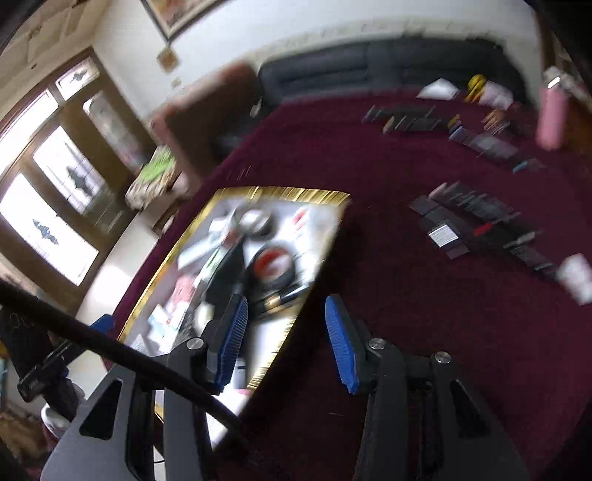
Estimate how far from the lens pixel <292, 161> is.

The camera is 0.40 m from pixel <292, 161>.

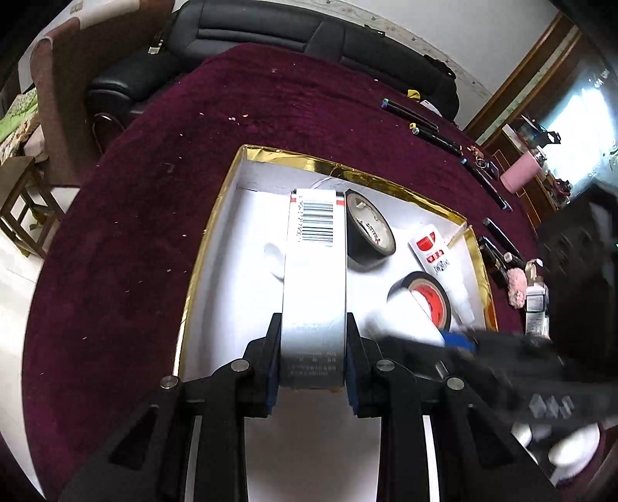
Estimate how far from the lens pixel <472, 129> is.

The camera is 1.16 m from pixel <472, 129>.

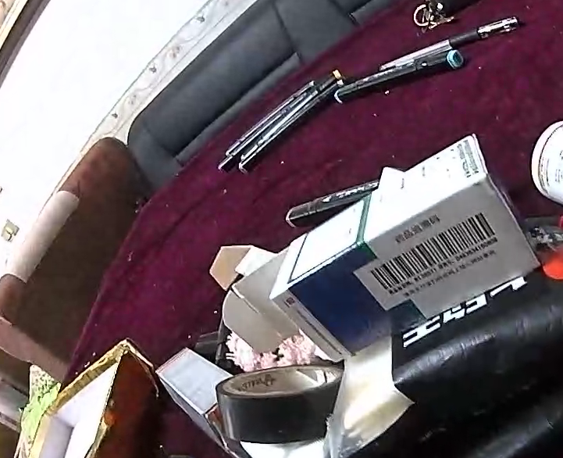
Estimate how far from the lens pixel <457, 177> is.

The camera is 0.12 m from pixel <457, 177>.

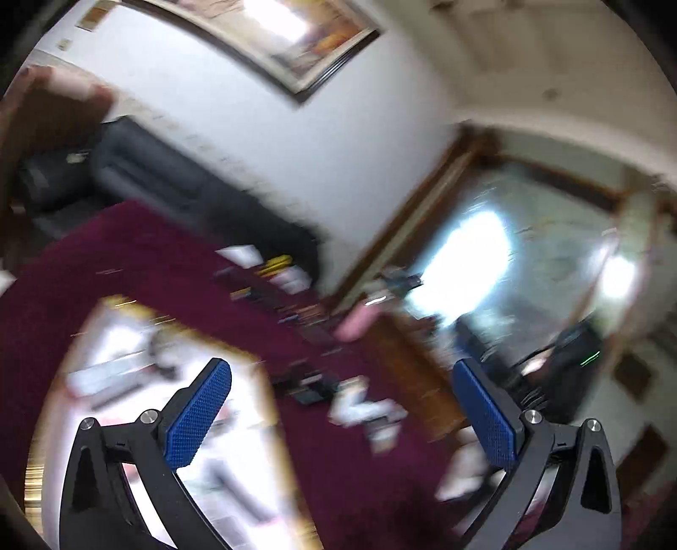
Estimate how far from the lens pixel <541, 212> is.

The camera is 1.29 m from pixel <541, 212>.

